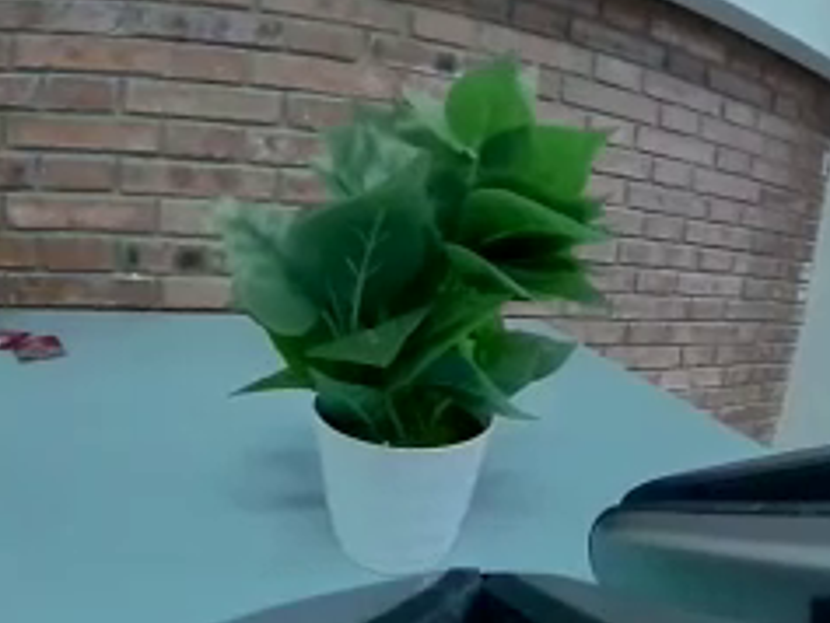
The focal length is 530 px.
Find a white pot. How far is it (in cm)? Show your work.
Location: (390, 498)
Opposite edges: (326, 489), (466, 503)
Size in the image = sqrt((466 - 326)^2 + (503 - 489)^2) = 141 px
Actual size: about 7.8 cm
Depth = focal length * actual size / size in the image = 530 * 7.8 / 141 = 29.3 cm
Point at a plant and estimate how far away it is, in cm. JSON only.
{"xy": [460, 208], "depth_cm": 23.7}
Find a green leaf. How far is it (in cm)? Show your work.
Location: (250, 232)
Opposite edges: (243, 204), (284, 334)
Size in the image = sqrt((284 - 243)^2 + (334 - 204)^2) = 136 px
Actual size: about 6.2 cm
Depth = focal length * actual size / size in the image = 530 * 6.2 / 136 = 24.2 cm
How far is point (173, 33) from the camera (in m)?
0.647
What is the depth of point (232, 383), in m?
0.523
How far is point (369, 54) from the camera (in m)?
0.761
